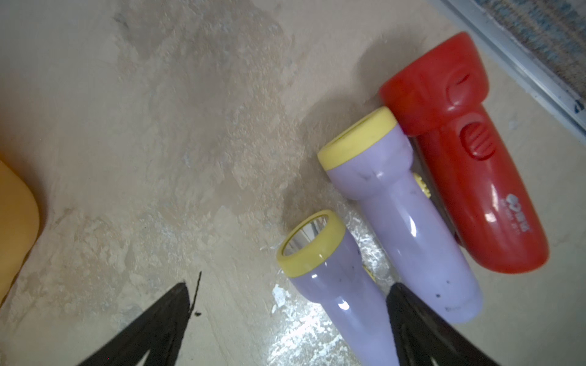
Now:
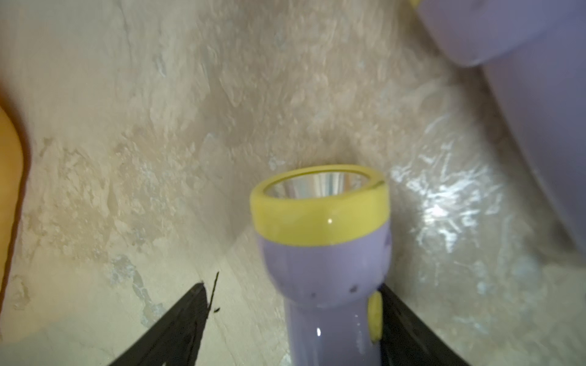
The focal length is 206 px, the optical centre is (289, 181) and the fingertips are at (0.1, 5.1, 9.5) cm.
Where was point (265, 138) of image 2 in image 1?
[263, 208]
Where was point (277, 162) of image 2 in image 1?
[270, 223]
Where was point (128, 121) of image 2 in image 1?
[154, 196]
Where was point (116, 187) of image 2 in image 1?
[136, 246]
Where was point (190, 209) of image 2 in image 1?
[203, 259]
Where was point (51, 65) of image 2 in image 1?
[85, 153]
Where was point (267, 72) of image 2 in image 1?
[264, 169]
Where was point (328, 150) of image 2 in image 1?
[303, 215]
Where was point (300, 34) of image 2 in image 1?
[284, 150]
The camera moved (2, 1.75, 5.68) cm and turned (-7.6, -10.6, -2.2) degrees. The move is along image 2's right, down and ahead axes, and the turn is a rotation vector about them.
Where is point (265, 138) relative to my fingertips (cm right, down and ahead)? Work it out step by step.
Match in image 1: (263, 208)
Lens distortion: small, but non-square pixels can throw off triangulation
Estimated depth ≈ 9.8 cm
Right of the camera ≈ -1.1 cm
Down from the camera ≈ -1.9 cm
From the fingertips = (right, down, depth) - fingertips = (-1.1, -1.9, 9.8) - (0.1, 5.1, 9.5) = (-1.2, -7.0, 0.3) cm
Between the fingers? no
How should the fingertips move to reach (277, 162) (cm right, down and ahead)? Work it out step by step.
Match in image 1: (270, 223)
Lens distortion: small, but non-square pixels can throw off triangulation
Estimated depth ≈ 9.9 cm
Right of the camera = (x - centre x) · depth / focal length = (277 - 289) · 9.9 / 206 = -0.6 cm
Down from the camera = (y - centre y) · depth / focal length = (162 - 181) · 9.9 / 206 = -0.9 cm
From the fingertips = (right, down, depth) - fingertips = (-0.6, -0.9, 9.9) - (0.1, 5.1, 9.5) = (-0.7, -6.0, 0.4) cm
Between the fingers? no
